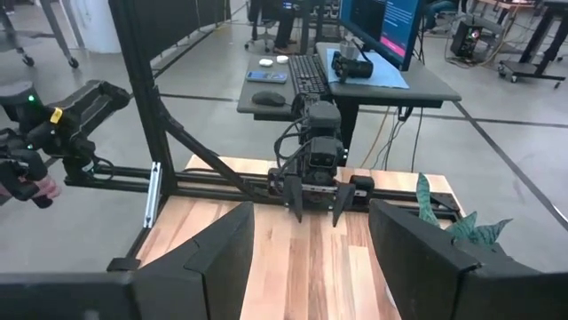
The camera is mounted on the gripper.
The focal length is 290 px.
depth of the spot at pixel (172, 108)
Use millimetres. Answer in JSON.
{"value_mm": 3042}
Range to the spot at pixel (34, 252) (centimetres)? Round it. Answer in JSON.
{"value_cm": 156}
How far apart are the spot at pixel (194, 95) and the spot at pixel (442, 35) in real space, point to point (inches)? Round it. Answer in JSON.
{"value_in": 209}
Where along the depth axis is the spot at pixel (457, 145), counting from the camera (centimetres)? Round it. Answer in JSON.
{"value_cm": 274}
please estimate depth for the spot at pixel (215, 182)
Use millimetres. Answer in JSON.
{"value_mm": 780}
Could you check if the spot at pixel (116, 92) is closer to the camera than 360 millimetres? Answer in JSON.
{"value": false}
